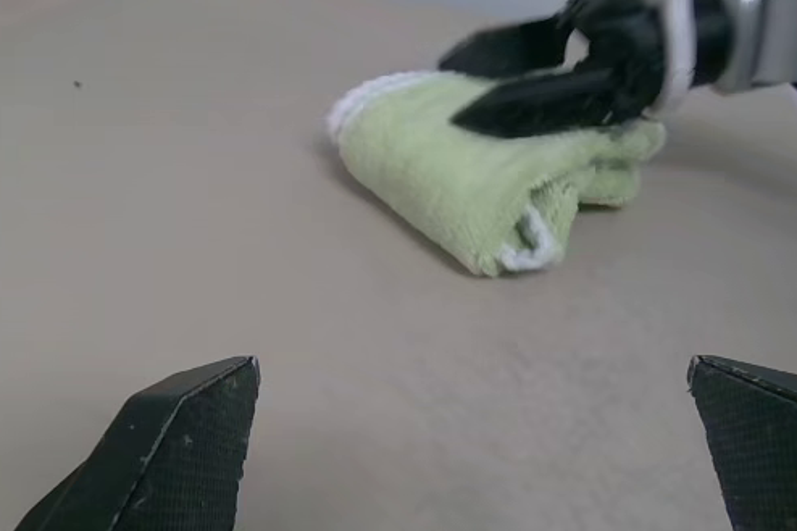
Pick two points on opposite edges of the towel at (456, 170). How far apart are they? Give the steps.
Actual span ≈ 12.7 cm
Edge pixels: (332, 140), (591, 204)
Span in pixels = √((591 - 332)² + (204 - 140)²) = 267 px
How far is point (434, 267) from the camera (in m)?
0.276
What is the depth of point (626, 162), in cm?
31.3
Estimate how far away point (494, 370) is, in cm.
23.5
